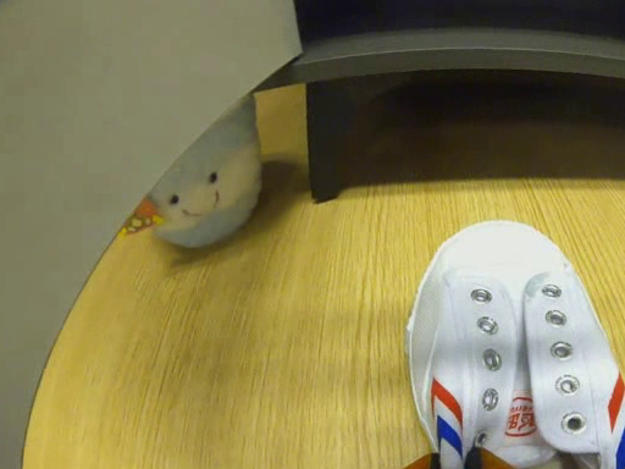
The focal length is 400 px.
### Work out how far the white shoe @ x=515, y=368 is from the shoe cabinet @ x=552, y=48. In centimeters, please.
About 20cm.

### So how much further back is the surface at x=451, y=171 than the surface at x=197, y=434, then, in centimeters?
About 10cm.

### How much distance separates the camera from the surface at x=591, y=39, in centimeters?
About 18cm.

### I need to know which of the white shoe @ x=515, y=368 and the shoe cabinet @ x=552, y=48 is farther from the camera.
The shoe cabinet.

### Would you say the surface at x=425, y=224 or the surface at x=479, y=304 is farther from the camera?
The surface at x=425, y=224.

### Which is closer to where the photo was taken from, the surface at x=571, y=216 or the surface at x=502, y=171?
The surface at x=571, y=216.

